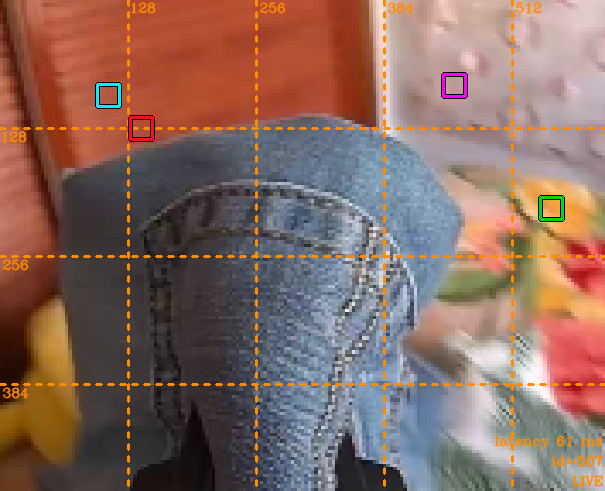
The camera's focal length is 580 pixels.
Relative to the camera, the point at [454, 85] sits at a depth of 202.9 cm.
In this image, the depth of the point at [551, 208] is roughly 117.1 cm.
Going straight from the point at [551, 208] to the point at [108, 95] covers 90.7 cm.
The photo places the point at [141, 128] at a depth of 82.4 cm.
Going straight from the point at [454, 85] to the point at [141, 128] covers 149.9 cm.
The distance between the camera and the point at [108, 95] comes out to 76.5 cm.
